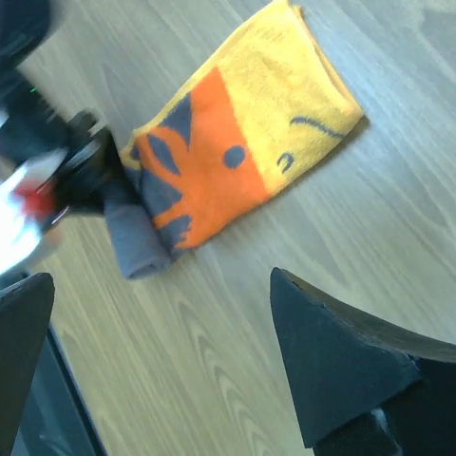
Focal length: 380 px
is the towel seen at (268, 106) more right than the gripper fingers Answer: yes
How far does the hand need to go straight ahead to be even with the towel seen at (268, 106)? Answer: About 18.0 centimeters, forward only.
